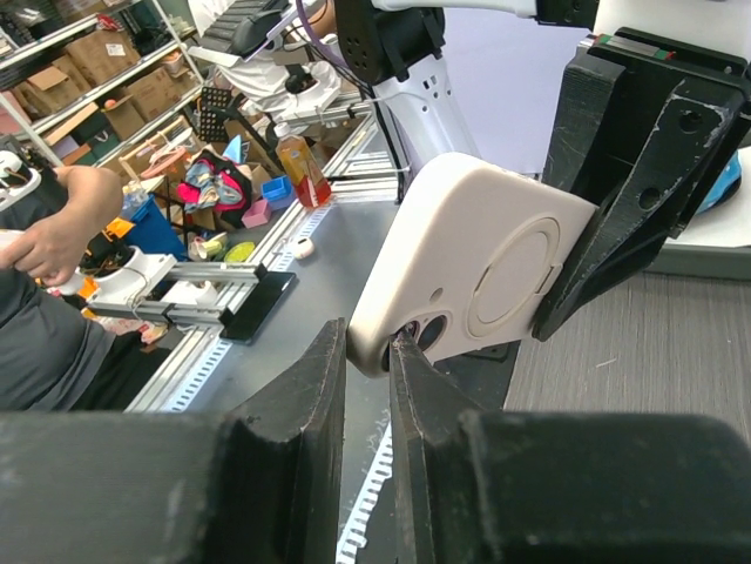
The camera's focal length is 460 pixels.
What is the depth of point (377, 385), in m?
0.61
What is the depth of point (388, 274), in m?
0.13
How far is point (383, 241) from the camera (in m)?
0.84
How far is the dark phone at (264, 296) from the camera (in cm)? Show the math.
Physical size ≈ 15.7 cm
Edges: (233, 340), (282, 272)
Size in pixels = √((282 - 233)² + (340 - 272)²) = 84 px
Distance from the camera = focal length × physical size / size in pixels = 460 × 15.7 / 84 = 86.0 cm
